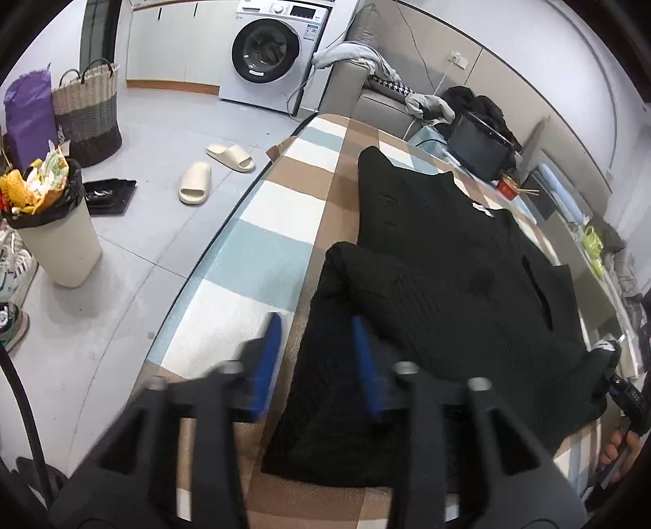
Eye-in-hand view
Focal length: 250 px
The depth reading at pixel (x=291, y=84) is 1623 millimeters.
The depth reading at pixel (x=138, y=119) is 1265 millimeters.
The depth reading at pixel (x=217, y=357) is 127 millimeters.
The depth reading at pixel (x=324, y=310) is 150 millimeters.
